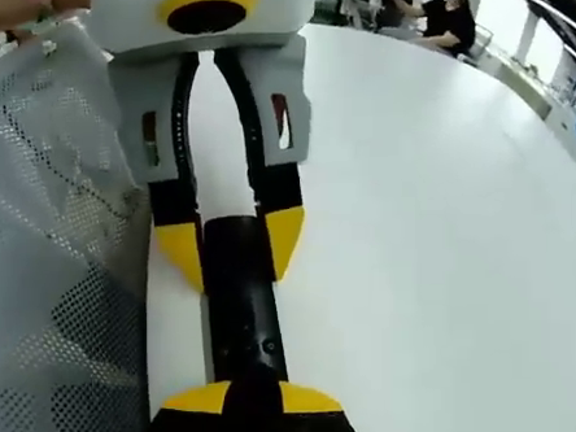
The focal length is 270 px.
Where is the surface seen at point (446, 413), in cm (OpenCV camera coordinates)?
(11.0, 12.0, 12.1)

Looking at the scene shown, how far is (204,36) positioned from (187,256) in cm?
10.9

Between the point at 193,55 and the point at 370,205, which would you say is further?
the point at 370,205

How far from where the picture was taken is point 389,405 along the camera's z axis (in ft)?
0.411

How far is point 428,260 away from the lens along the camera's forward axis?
190 millimetres

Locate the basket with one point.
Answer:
(1, 269)

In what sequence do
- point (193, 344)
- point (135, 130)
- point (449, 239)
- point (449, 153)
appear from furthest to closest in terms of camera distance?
point (449, 153)
point (449, 239)
point (193, 344)
point (135, 130)

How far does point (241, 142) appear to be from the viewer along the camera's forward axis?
0.244 metres

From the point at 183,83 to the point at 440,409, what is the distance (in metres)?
0.238

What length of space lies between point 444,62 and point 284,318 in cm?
81.8

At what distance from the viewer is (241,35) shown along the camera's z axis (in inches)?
3.65

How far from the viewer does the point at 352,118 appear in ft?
0.960

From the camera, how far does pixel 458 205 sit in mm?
233

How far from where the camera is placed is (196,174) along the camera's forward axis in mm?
213

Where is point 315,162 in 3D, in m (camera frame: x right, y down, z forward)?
(0.025, -0.047, 0.236)

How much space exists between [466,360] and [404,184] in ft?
0.513

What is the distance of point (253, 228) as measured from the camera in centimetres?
17.3

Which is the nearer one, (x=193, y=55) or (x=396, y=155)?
(x=193, y=55)
